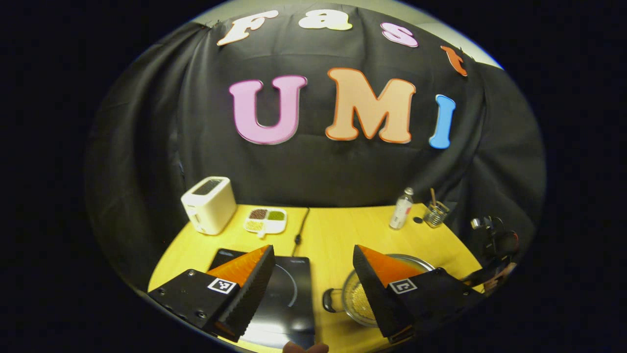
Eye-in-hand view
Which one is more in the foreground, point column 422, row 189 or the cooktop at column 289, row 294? the cooktop at column 289, row 294
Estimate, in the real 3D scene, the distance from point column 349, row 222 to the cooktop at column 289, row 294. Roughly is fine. 38 cm
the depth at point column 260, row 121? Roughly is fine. 51 cm
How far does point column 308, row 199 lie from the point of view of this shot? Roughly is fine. 65 cm
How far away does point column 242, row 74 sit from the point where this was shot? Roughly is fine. 42 cm
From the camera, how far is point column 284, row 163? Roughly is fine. 57 cm
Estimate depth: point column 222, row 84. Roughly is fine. 43 cm
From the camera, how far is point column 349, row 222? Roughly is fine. 57 cm
